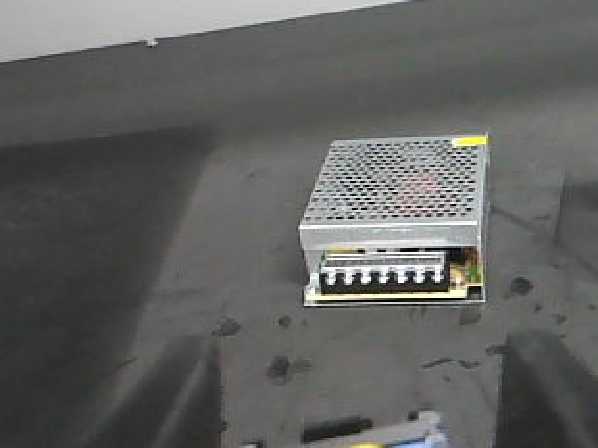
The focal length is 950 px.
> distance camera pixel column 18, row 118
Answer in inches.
33.0 inches
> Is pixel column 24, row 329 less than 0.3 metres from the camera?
no
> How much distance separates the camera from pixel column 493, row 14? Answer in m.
0.886 metres
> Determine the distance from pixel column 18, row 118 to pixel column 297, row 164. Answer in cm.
29.6 centimetres
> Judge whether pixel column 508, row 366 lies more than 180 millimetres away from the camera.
no
